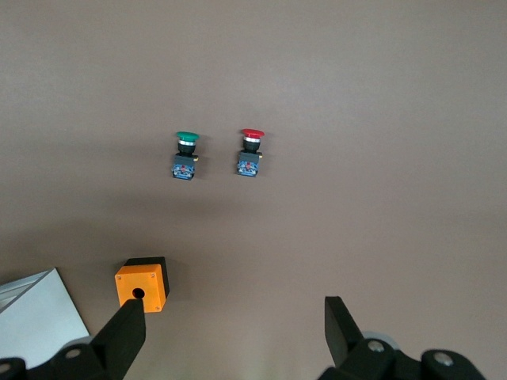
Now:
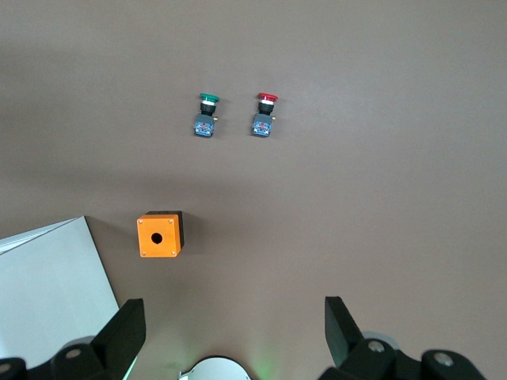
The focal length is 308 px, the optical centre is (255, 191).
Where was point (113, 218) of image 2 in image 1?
[89, 269]
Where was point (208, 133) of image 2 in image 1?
[189, 176]
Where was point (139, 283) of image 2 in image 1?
hidden
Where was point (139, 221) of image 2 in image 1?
[117, 276]
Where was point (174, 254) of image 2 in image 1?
[159, 308]
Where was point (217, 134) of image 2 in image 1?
[199, 175]
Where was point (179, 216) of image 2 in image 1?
[162, 265]
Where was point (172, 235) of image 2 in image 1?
[155, 289]
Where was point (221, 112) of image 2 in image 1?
[202, 150]
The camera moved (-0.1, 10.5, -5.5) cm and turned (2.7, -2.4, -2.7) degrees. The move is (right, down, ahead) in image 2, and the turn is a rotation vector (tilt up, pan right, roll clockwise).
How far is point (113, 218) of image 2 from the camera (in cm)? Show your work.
In image 1: (89, 269)
Lens distortion: small
Without the rotation = (89, 269) rotated by (-2.7, 2.4, 2.7) degrees = (100, 275)
Shift in y = 275 - 218 = 57 px
Pixels from centre = 275 - 191 = 84 px
Depth = (focal length * move down - pixels from centre * move ahead) / shift = (308 * 10.5 - 84 * (-5.5)) / 57 = (3234 - (-462)) / 57 = 3696 / 57 = 64.8 cm
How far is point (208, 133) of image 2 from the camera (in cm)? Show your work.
In image 1: (189, 176)
Lens distortion: small
Without the rotation = (189, 176) rotated by (-2.7, 2.4, 2.7) degrees = (203, 188)
Shift in y = 188 - 133 = 55 px
Pixels from centre = 188 - 191 = -3 px
Depth = (focal length * move down - pixels from centre * move ahead) / shift = (308 * 10.5 - (-3) * (-5.5)) / 55 = (3234 - 16.5) / 55 = 3217.5 / 55 = 58.5 cm
